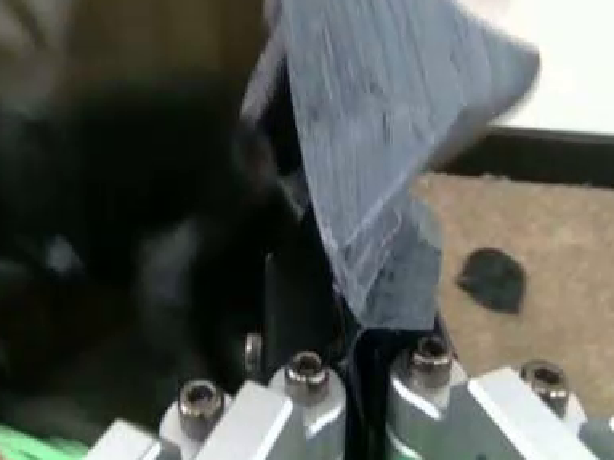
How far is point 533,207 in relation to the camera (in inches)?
22.27

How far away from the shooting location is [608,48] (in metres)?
0.50

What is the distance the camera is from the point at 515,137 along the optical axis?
0.57 m

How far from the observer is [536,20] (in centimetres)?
49.8

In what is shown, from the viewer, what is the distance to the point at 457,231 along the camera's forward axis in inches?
21.54

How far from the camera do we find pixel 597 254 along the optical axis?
53.2 cm

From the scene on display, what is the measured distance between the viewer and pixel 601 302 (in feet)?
1.64

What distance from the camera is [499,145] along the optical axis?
57.3 centimetres
